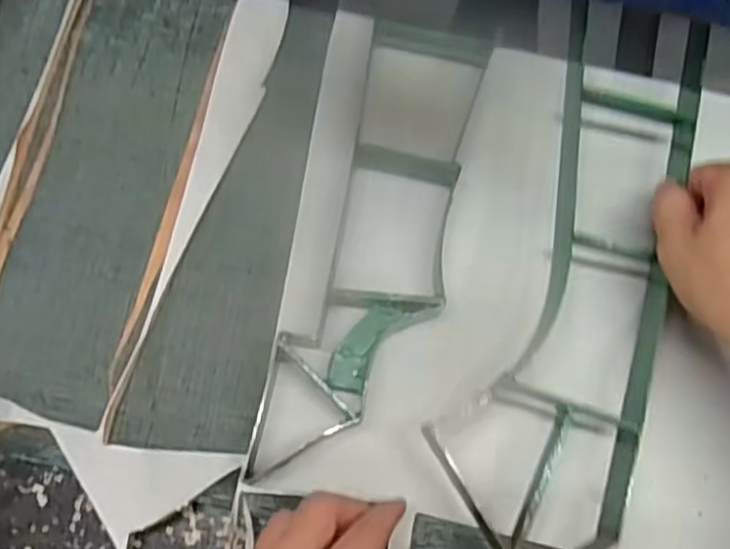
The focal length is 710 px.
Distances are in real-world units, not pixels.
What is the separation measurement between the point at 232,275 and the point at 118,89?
0.526 feet

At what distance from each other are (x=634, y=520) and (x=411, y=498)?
0.133 metres

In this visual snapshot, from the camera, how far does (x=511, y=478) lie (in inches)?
16.67

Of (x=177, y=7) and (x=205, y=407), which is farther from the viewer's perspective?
(x=177, y=7)

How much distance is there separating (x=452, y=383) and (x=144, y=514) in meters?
0.202

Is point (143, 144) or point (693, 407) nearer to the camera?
point (693, 407)

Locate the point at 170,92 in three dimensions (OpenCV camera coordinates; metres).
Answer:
(-0.137, -0.128, 0.500)

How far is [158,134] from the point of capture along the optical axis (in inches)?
19.23

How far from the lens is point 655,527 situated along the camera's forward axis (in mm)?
418

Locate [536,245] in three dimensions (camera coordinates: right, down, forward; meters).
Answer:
(0.113, -0.019, 0.466)

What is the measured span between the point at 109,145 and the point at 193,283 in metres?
0.116

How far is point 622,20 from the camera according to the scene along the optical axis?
0.518m

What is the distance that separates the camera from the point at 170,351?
45.1 centimetres

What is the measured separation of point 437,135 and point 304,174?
9.3 centimetres

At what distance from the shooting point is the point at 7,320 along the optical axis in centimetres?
45.6

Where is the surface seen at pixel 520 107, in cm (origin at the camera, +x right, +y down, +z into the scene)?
(10.8, -11.6, 49.0)

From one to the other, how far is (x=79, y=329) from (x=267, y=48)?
23.3 cm

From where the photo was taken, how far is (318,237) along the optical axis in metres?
0.467

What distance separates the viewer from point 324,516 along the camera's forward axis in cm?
35.6

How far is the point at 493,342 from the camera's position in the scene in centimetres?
44.9
